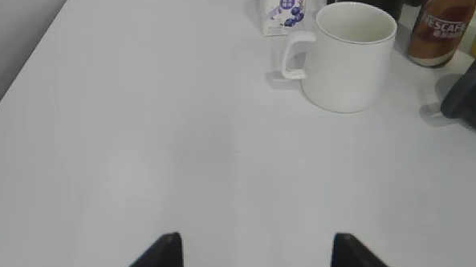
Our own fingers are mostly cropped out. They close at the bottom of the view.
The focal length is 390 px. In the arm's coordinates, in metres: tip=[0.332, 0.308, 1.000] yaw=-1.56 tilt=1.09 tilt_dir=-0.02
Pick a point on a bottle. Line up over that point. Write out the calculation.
Bottle: pixel (448, 9)
Going straight down, the gripper lands: below the image
Offset right in the image ≈ 0.226 m
Offset up in the image ≈ 0.362 m
Image right, in the arm's axes = (cos(yaw), sin(yaw)) = (cos(-1.56), sin(-1.56)) = (0.011, -1.000)
Image up, in the arm's axes = (-sin(yaw), cos(yaw)) = (1.000, 0.011)
Move = offset right × image right + offset up × image up = 0.226 × (0.011, -1.000) + 0.362 × (1.000, 0.011) = (0.364, -0.222) m
Target = tip + move = (0.332, 0.308) + (0.364, -0.222) = (0.696, 0.086) m
Distance to move = √(0.364² + (-0.222)²) = 0.426 m
Lined up before moving (within 0.02 m)? 0.426 ≥ 0.02, so no
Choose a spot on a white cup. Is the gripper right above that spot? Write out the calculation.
White cup: pixel (349, 54)
Going straight down, the gripper lands: below the image
Offset right in the image ≈ 0.102 m
Offset up in the image ≈ 0.275 m
Image right, in the arm's axes = (cos(yaw), sin(yaw)) = (cos(-1.56), sin(-1.56)) = (0.011, -1.000)
Image up, in the arm's axes = (-sin(yaw), cos(yaw)) = (1.000, 0.011)
Move = offset right × image right + offset up × image up = 0.102 × (0.011, -1.000) + 0.275 × (1.000, 0.011) = (0.276, -0.099) m
Target = tip + move = (0.332, 0.308) + (0.276, -0.099) = (0.608, 0.209) m
Distance to move = √(0.276² + (-0.099)²) = 0.293 m
Lined up (within 0.02 m)? 0.293 ≥ 0.02, so no
